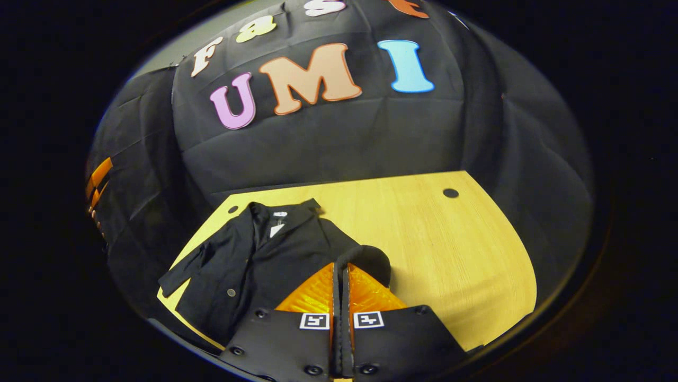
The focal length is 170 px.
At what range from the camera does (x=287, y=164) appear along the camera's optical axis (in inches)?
29.05

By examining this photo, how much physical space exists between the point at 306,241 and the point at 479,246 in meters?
0.425

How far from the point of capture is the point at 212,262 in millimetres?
389

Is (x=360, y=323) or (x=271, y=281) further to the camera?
(x=271, y=281)

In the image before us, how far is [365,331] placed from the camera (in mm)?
58

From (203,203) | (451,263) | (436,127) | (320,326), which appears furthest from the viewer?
(203,203)

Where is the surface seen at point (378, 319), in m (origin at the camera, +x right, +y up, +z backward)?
(0.021, -0.061, -0.066)

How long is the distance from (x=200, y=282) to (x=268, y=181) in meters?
0.627

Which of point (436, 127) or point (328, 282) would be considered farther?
point (436, 127)

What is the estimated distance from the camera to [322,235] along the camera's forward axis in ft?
1.366

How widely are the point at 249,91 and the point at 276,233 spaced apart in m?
0.677

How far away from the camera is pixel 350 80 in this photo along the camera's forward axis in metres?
0.462

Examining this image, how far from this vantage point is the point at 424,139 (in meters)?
0.560

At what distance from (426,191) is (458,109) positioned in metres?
0.413

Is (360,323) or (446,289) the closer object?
(360,323)

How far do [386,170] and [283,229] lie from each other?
0.480 m

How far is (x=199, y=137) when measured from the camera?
0.642 m

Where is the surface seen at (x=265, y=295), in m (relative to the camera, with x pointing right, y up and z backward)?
(-0.146, -0.205, -0.295)

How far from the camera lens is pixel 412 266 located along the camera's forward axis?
1.021 ft

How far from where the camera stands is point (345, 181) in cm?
74.4

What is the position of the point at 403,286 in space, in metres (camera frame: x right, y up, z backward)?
(0.127, -0.165, -0.278)

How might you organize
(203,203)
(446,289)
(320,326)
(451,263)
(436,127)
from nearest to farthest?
(320,326), (446,289), (451,263), (436,127), (203,203)

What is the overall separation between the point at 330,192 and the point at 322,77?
1.644 feet
